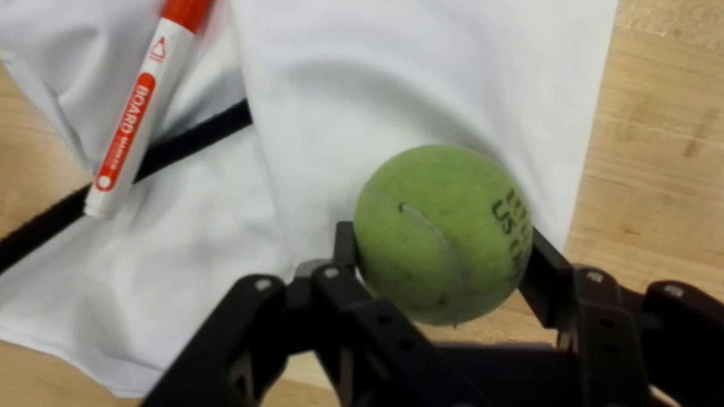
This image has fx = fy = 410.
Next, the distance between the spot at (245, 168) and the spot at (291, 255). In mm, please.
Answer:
Around 50 mm
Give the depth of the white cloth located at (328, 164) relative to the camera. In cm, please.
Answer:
Around 19.1 cm
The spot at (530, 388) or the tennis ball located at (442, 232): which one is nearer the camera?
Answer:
The spot at (530, 388)
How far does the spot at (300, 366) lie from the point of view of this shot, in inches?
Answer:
Around 10.0 in
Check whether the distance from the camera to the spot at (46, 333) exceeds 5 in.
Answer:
Yep
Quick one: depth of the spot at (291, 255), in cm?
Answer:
Around 21.0 cm
